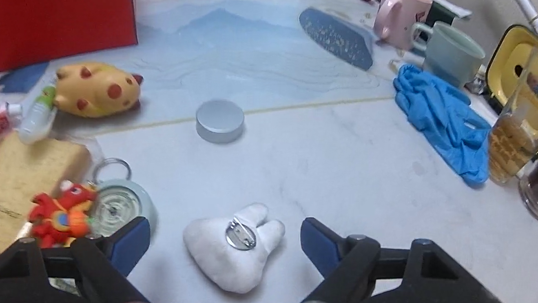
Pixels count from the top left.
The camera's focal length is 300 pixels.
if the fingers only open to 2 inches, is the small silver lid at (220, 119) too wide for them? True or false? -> false
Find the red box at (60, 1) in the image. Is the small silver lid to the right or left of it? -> right
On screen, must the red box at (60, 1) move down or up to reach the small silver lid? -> down
